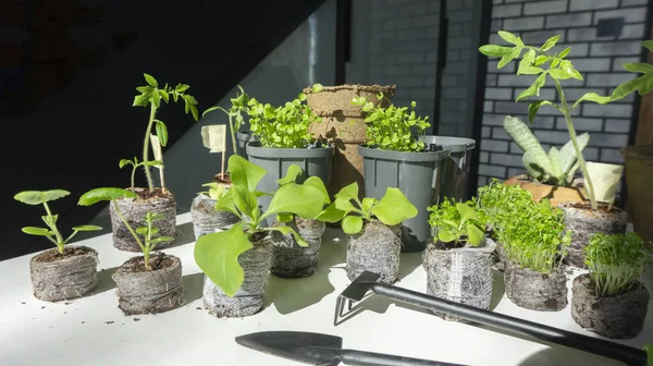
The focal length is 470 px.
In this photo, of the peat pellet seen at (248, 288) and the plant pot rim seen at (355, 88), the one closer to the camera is the peat pellet.
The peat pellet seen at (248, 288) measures 3.7 cm across.
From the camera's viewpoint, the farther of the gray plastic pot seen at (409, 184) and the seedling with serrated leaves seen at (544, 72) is the gray plastic pot.
